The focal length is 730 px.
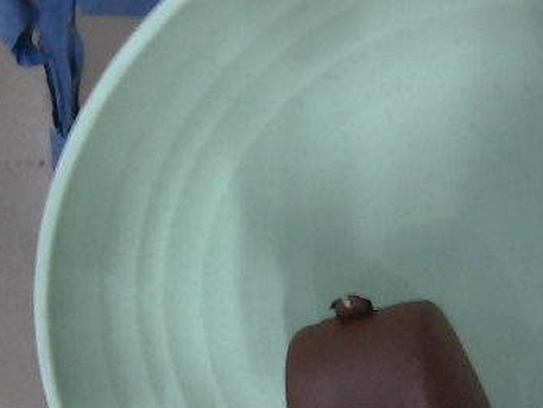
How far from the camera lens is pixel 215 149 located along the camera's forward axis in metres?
0.153

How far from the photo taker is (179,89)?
0.458 feet

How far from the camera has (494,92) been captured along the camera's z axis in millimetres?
142

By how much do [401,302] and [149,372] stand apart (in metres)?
0.060

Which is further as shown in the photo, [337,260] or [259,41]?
[337,260]

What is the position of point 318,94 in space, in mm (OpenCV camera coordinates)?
(9, -22, 147)

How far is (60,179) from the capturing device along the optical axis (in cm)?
14.1

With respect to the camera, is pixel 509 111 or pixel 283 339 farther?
pixel 283 339

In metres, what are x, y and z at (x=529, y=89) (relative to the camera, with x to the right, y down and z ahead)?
(0.051, -0.023, 0.141)

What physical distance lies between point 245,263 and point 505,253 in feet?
0.188

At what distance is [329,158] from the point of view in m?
0.154

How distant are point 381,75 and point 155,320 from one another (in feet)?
0.243

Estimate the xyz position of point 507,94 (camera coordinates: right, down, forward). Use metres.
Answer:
(0.047, -0.022, 0.142)

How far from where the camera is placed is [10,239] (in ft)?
0.597

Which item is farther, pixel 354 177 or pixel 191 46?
pixel 354 177

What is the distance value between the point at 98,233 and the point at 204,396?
0.051 metres

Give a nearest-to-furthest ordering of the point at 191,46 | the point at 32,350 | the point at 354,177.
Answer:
the point at 191,46
the point at 354,177
the point at 32,350

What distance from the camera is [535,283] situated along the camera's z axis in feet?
0.510

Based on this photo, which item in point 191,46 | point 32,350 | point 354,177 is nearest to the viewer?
point 191,46

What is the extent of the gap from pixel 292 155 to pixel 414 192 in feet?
0.088

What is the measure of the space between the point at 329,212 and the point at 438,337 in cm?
3.6

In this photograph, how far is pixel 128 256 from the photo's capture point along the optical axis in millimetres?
159

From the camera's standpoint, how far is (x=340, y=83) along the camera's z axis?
0.146 meters
